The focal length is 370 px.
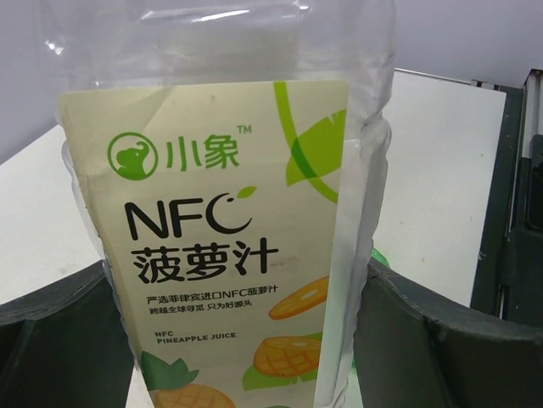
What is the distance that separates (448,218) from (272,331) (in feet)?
1.461

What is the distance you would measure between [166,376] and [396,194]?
18.13 inches

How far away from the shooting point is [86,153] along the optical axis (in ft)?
0.213

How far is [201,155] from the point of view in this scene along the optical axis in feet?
0.223

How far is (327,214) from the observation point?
0.078 m

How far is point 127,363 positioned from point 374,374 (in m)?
0.075

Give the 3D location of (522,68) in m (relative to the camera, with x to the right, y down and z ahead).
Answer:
(0.469, -0.253, 0.697)

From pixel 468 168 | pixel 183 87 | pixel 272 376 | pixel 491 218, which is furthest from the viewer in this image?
pixel 468 168

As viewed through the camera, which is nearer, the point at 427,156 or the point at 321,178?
the point at 321,178

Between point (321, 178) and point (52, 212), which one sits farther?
point (52, 212)

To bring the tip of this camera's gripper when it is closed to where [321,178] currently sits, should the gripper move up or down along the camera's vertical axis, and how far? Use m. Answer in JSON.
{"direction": "up", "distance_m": 0.024}

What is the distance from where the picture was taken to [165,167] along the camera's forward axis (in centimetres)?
6.8

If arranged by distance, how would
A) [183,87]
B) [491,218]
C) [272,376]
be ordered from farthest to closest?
[491,218] > [272,376] > [183,87]

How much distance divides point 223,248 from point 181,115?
3.0 centimetres

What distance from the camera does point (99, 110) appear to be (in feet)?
0.205

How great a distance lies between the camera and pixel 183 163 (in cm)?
6.8

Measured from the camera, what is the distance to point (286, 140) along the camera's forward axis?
0.226ft

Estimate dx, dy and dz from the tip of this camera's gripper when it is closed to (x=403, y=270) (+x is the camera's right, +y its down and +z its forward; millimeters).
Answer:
(162, 58, 279)

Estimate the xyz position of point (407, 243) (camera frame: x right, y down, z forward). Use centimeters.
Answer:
(16.7, 4.8, 45.4)

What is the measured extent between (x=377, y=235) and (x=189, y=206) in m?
0.419

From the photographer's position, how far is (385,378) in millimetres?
96

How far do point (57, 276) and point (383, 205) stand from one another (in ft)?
1.392

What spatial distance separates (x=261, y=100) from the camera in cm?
6.5

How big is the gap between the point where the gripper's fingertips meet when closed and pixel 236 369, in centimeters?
5.5

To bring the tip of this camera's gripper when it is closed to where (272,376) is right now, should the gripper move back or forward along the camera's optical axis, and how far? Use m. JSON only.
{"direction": "back", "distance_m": 0.044}

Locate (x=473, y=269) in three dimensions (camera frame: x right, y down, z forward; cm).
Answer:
(23.3, 7.5, 42.7)
